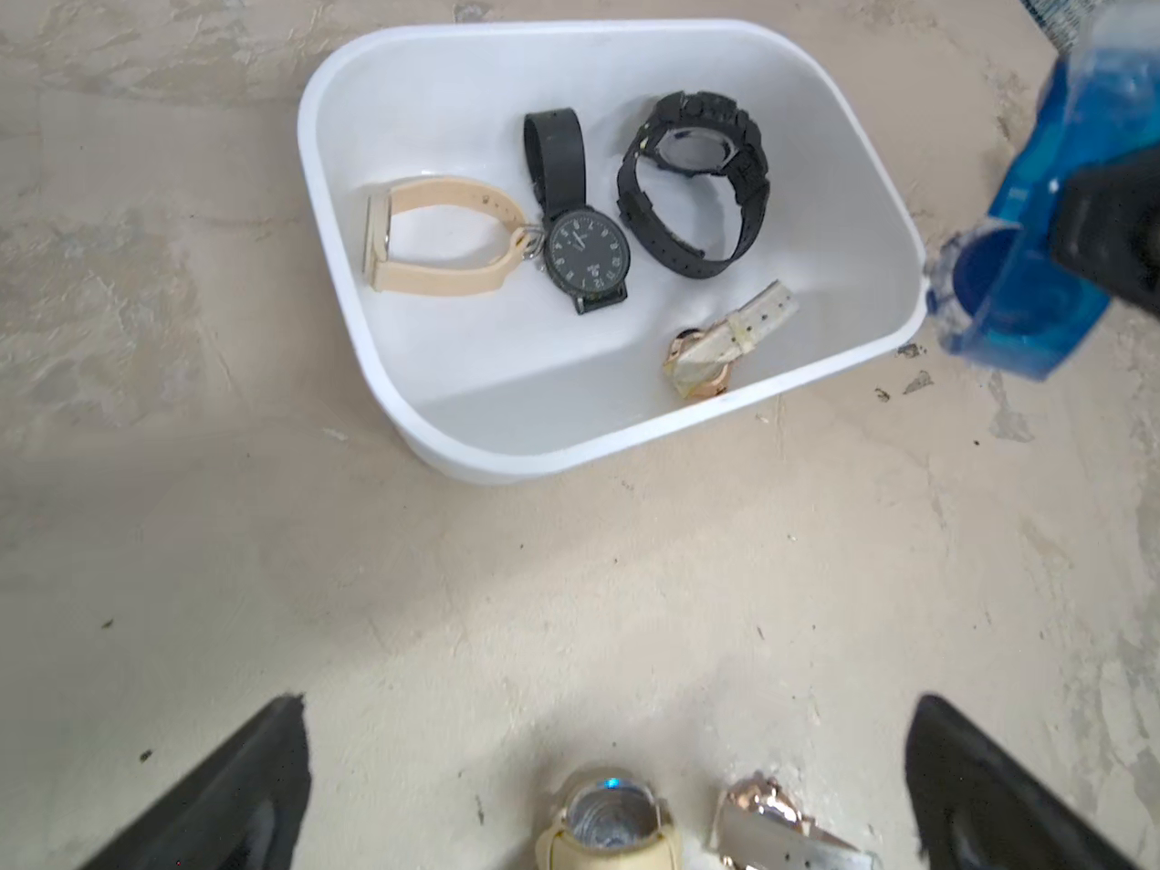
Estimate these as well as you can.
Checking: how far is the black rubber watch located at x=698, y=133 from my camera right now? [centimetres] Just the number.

29.3

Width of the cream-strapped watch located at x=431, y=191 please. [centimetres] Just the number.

7.1

